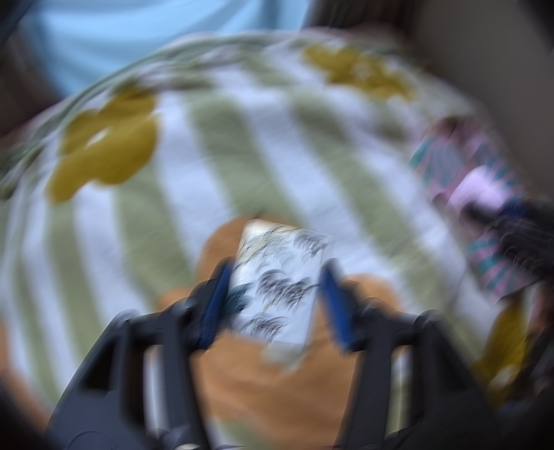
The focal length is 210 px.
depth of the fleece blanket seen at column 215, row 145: 26.7 cm
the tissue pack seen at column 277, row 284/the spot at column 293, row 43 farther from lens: the spot at column 293, row 43
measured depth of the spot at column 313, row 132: 30.0 cm
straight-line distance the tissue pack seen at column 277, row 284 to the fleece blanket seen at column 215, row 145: 22.3 cm
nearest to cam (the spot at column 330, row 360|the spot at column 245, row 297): the spot at column 245, row 297
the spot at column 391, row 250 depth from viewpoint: 24.7 cm
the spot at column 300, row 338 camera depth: 9.2 cm
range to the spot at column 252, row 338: 9.0 cm
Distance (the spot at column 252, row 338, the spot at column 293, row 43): 58.1 cm
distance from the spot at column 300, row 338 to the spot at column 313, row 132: 27.9 cm
